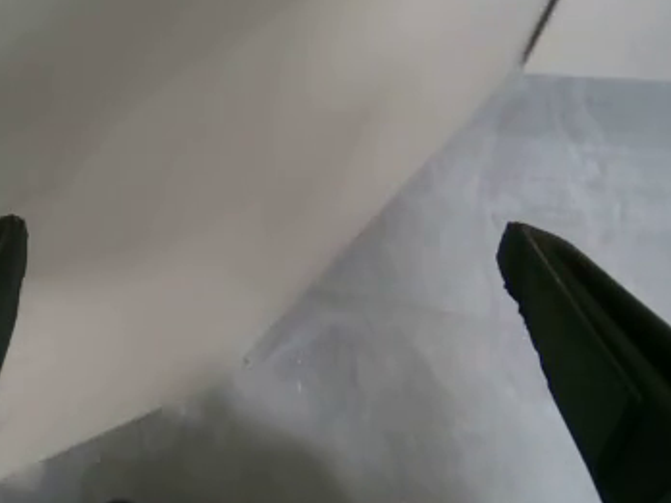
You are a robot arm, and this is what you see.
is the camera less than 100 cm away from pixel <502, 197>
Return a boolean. true
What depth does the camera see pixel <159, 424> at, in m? 0.762 m
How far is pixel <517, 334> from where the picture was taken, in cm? 71.8 cm
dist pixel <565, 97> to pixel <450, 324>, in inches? 10.6 in
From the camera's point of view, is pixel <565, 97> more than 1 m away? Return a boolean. false
